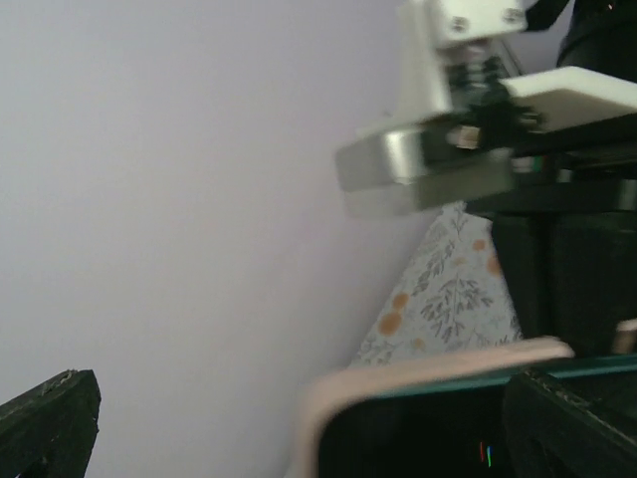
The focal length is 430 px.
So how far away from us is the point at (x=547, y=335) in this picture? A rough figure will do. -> Somewhere near 150 mm.
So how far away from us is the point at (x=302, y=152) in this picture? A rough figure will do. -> Somewhere near 599 mm.
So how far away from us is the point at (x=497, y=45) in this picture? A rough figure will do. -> Somewhere near 106 mm.
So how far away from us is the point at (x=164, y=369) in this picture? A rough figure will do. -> Somewhere near 512 mm.
